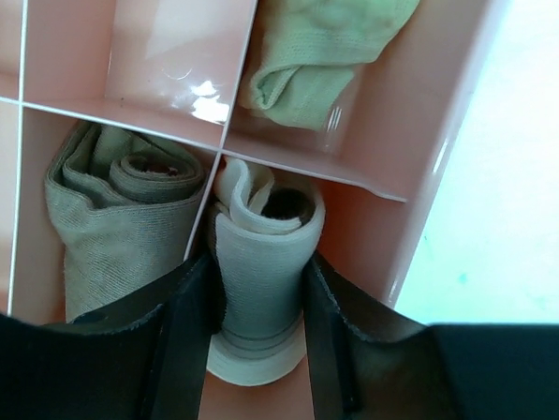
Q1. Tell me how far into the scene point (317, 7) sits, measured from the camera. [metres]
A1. 0.133 m

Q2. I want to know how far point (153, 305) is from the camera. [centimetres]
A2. 8.3 cm

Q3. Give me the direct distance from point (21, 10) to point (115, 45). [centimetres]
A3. 4.0 cm

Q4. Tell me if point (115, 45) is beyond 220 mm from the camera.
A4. no

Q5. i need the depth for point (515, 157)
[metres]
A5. 0.194 m

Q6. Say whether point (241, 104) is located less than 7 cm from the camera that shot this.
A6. no

